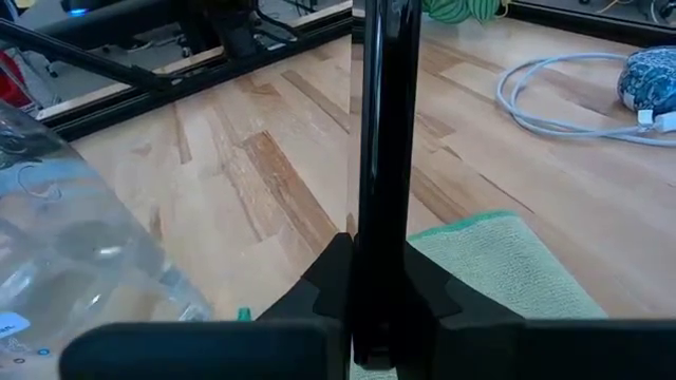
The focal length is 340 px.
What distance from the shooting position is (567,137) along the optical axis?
30.1cm

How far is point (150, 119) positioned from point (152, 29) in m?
0.320

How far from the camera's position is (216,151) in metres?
0.399

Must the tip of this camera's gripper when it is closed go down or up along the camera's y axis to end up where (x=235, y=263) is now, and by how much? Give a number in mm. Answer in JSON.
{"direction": "down", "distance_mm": 39}

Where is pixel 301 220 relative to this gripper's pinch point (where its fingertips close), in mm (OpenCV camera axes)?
(-42, 7, 180)

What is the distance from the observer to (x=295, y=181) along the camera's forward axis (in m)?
0.329

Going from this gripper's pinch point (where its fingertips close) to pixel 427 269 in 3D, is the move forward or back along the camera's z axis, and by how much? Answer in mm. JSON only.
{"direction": "back", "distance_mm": 33}

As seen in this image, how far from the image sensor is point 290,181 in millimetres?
330

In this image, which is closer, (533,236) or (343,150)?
(533,236)

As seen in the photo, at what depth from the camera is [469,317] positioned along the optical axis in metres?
0.057

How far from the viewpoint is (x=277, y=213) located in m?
0.301

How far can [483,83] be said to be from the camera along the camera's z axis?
15.49 inches

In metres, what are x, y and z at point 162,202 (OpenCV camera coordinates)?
(-0.182, 0.012, 0.348)

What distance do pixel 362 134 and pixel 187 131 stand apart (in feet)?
1.433

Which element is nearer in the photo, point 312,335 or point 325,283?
point 312,335

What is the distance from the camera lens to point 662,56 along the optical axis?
0.286m

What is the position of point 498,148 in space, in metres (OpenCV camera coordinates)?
(0.146, -0.039, 0.309)

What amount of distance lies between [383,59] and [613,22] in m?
0.493

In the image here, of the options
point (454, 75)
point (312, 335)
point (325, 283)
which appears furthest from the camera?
point (454, 75)

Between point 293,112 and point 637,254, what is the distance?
35.8 cm

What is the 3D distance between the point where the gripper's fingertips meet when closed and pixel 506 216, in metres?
0.156

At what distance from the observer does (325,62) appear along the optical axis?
52.7 centimetres

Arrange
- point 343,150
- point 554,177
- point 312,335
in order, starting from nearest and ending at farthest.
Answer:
point 312,335 → point 554,177 → point 343,150

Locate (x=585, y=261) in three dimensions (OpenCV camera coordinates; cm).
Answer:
(15.5, 4.4, 21.0)

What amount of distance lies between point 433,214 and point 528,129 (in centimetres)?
14.2

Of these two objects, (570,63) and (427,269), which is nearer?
(427,269)

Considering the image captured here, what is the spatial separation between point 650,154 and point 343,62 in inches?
15.05
